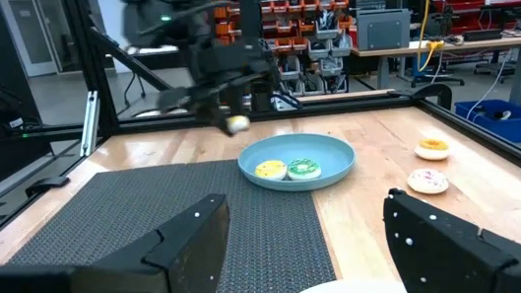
Operator: the white donut near x=427, y=181, width
Robot: 4.9 centimetres
Operator: Give the depth of the white donut near x=427, y=181 relative to the camera.
Robot: 41.0 centimetres
Operator: Please estimate how far the white donut near x=427, y=181 lies from the mint-iced donut near x=303, y=169.
Robot: 16.7 centimetres
